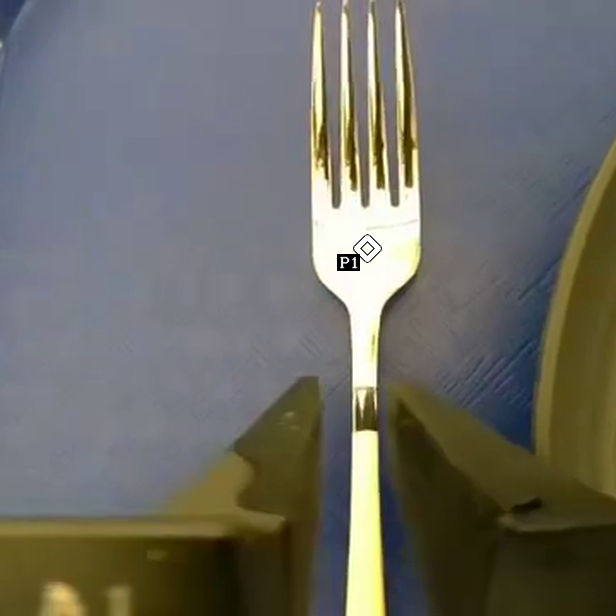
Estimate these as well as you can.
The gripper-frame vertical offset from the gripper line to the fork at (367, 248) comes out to 1 in up.
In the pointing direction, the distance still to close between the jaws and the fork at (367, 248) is 1 in.
